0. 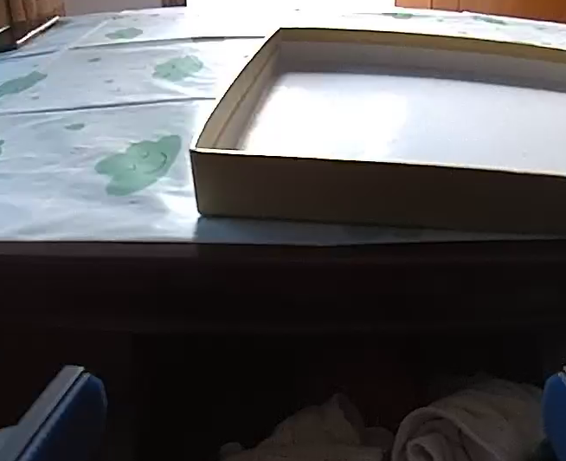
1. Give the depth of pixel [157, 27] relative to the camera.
The depth is 56 centimeters.
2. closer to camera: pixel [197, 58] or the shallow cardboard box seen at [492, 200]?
The shallow cardboard box seen at [492, 200], by the look of it.
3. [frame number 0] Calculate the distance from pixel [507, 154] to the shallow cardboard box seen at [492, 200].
I'd say 9 centimeters.
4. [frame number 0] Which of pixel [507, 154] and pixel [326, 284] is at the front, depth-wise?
Pixel [326, 284] is nearer.
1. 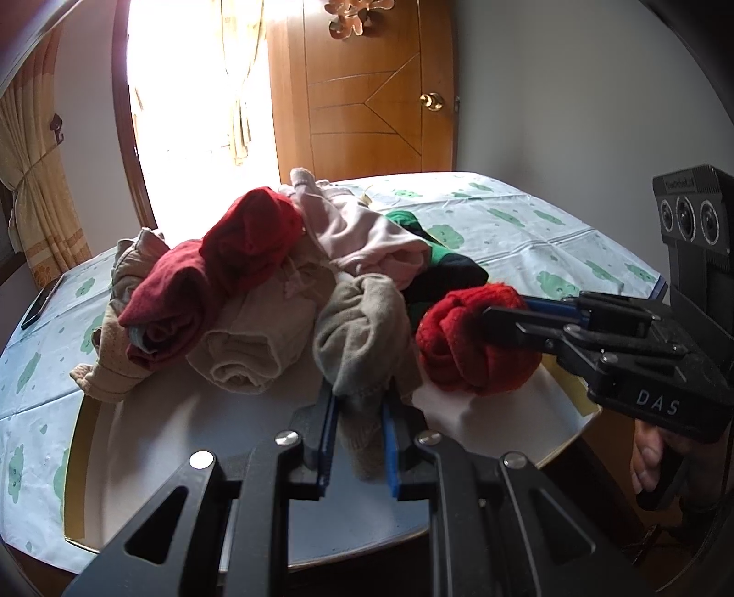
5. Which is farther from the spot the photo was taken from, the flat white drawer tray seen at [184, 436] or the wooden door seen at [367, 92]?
The wooden door, by depth.
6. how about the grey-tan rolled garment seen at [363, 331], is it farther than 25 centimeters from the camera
no
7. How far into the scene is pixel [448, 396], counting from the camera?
Pixel [448, 396] sits about 15 centimeters away.
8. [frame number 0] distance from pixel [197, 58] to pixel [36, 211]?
Around 26 centimeters, point to point.
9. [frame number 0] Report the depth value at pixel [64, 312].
Looks like 22 centimeters.
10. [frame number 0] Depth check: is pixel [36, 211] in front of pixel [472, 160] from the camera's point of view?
yes
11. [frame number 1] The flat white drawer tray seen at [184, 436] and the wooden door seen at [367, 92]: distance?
approx 110 centimeters
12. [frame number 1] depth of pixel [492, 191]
51 centimeters from the camera.
